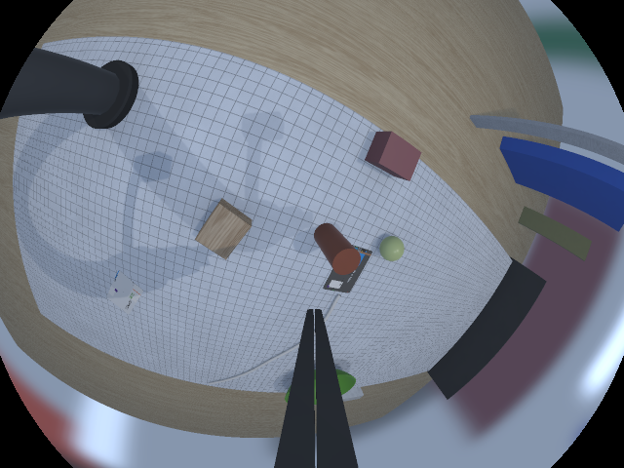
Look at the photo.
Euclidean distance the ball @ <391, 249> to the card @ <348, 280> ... 9 centimetres
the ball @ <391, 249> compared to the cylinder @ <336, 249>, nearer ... The cylinder
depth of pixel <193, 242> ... 24 centimetres
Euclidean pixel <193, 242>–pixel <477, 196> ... 190 centimetres
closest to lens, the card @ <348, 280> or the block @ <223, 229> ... The block
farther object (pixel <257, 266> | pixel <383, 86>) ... Pixel <383, 86>
